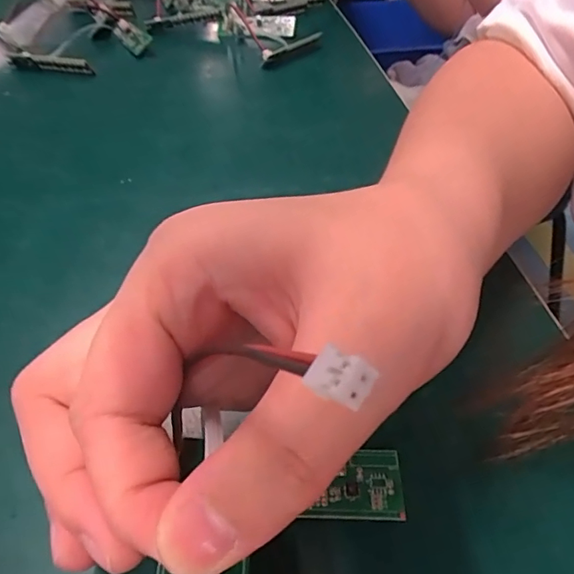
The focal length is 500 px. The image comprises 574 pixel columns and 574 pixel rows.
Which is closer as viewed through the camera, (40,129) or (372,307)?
(372,307)

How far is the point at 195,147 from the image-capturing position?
34.2 centimetres

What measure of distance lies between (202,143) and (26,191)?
0.116 meters

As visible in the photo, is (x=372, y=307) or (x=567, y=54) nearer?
(x=372, y=307)

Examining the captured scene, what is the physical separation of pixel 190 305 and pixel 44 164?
0.917 feet

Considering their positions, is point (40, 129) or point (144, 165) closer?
point (144, 165)

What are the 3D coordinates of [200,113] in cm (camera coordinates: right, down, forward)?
(-6.6, -13.2, 37.8)

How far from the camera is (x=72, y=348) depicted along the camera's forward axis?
0.393 feet

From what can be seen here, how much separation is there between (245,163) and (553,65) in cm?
18.0

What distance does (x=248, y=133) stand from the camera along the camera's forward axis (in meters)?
0.356

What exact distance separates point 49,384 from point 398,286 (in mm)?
81

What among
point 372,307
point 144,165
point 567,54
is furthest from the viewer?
point 144,165

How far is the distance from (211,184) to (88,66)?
230mm

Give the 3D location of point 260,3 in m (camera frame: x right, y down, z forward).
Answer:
(-0.034, -0.365, 0.639)

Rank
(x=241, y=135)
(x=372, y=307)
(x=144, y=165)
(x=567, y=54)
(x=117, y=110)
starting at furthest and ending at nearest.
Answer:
(x=117, y=110)
(x=241, y=135)
(x=144, y=165)
(x=567, y=54)
(x=372, y=307)

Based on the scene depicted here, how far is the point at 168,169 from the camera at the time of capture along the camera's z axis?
1.039 feet

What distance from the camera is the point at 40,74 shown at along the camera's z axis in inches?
17.55

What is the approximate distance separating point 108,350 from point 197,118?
30.6cm

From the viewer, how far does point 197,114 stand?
37.6 cm

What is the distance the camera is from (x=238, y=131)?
359 mm

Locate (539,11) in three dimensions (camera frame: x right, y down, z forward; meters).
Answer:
(0.124, -0.136, 0.244)

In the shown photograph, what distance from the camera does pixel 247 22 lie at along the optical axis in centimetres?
49.8

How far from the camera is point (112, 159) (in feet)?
1.044
